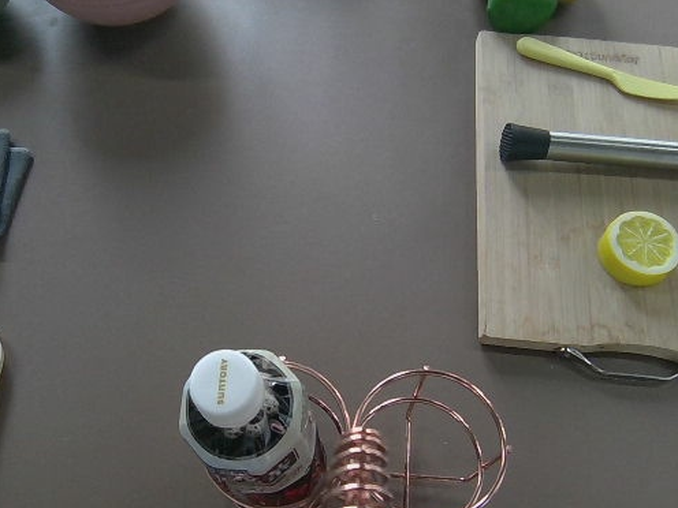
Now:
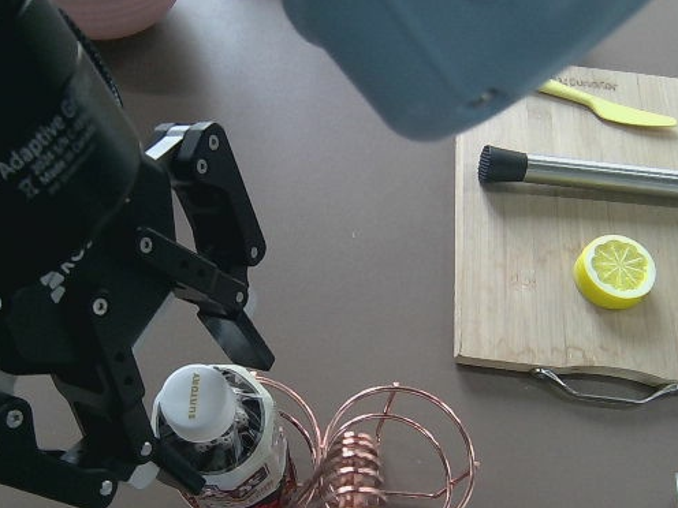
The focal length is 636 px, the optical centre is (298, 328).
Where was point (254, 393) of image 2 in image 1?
[283, 378]
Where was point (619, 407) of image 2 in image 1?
[646, 385]
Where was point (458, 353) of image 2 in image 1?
[483, 333]
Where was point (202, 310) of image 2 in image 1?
moved
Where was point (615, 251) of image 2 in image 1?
[640, 228]
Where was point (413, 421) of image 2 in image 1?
[444, 404]
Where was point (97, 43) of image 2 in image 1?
[108, 29]
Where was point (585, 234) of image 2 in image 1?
[609, 211]
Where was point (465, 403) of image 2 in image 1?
[491, 383]
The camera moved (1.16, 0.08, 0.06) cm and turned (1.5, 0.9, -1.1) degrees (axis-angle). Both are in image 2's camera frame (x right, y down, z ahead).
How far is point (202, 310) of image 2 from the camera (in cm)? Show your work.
In image 1: it moved, so can't triangulate
Estimated depth: about 27.3 cm
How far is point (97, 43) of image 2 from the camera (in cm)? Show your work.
In image 1: (108, 29)
Lens distortion: small
Corrected for the turn = (108, 29) rotated by (-1.5, -0.9, 1.1) degrees = (105, 44)
Shift in x = 105 - 97 = 8 px, too small to triangulate
Estimated depth: about 65.0 cm
